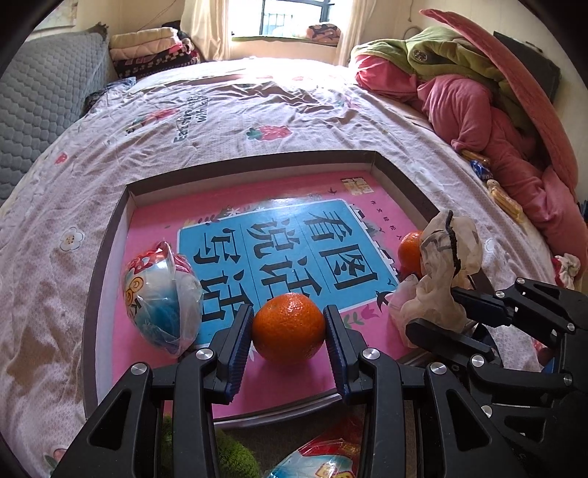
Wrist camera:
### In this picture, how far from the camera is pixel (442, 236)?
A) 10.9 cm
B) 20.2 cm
A) 10.9 cm

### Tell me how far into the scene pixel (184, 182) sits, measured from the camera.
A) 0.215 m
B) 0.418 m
A) 0.215 m

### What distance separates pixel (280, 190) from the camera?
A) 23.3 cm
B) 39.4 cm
A) 23.3 cm

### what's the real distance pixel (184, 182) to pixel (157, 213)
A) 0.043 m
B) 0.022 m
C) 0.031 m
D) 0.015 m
A) 0.043 m

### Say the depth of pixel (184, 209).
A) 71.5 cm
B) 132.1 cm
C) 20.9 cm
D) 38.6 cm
C) 20.9 cm

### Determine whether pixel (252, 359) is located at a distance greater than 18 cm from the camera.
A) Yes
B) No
B) No

